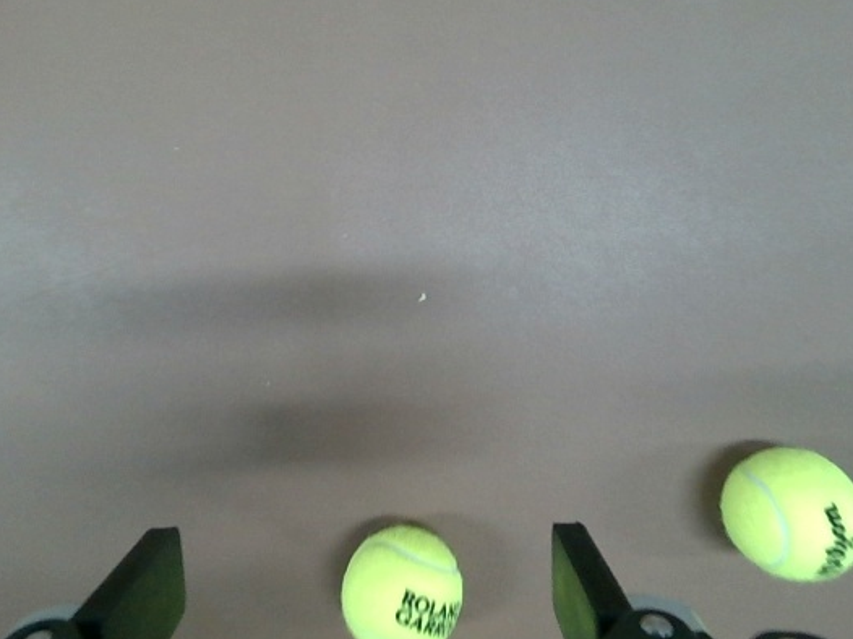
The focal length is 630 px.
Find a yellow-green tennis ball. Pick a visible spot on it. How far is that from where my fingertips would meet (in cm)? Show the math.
Where the fingertips would meet: pixel (367, 537), depth ≈ 16.4 cm
Yellow-green tennis ball: pixel (402, 581), depth ≈ 32.6 cm
Forward = object depth - fingertip depth = 32.6 - 16.4 = 16.2 cm
Right of the fingertips ≈ 0.8 cm
Down from the fingertips ≈ 8.2 cm
Straight-line distance = √(forward² + right² + down²) = √(16.2² + 0.8² + 8.2²) = 18.2 cm
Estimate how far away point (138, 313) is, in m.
0.383
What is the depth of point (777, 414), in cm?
36.3
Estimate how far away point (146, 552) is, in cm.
13.4
